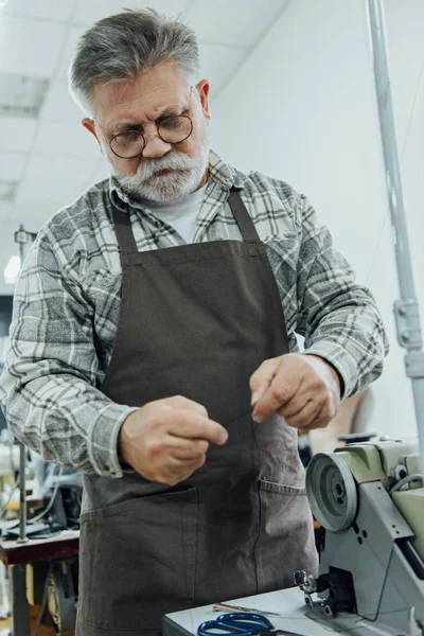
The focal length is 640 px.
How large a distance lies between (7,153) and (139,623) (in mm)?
4536

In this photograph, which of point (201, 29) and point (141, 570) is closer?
point (141, 570)

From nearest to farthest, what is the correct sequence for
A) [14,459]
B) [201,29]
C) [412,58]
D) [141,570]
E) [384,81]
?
[384,81] → [141,570] → [412,58] → [201,29] → [14,459]

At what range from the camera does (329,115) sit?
9.37ft

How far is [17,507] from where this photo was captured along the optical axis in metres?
3.47

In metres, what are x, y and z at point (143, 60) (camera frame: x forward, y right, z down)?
(1.15, -0.12, -0.46)

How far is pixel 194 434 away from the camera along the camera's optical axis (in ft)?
2.57

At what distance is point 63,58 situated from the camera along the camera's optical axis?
3625 mm

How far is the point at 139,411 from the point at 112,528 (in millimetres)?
352

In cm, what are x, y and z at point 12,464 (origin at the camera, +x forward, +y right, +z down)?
(479, -149, 110)

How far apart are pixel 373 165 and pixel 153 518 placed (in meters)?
1.88

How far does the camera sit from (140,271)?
1152 mm

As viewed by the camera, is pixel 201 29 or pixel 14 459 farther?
pixel 14 459

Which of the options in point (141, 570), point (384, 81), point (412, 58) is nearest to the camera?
point (384, 81)

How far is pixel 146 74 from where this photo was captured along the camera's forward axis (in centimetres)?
116

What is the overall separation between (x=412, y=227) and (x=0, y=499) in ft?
14.2

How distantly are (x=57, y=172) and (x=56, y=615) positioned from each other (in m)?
3.93

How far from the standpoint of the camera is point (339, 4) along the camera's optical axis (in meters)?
2.79

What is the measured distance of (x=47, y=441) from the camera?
0.94 m

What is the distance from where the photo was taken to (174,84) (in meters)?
1.18

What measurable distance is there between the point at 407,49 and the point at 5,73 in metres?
2.46

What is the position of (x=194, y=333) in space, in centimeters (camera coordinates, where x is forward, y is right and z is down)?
(112, -3, 3)

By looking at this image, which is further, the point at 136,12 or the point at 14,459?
the point at 14,459
